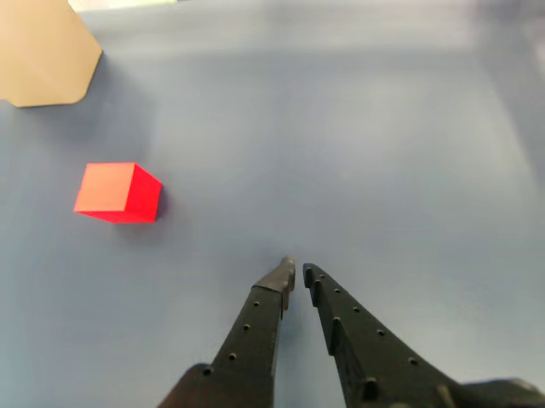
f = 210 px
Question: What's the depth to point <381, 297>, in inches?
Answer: 5 inches

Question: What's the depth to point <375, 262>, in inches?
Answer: 6 inches

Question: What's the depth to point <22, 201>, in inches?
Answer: 7 inches

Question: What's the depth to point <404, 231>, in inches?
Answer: 6 inches

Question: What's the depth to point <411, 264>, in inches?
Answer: 6 inches

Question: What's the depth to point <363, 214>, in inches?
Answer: 6 inches

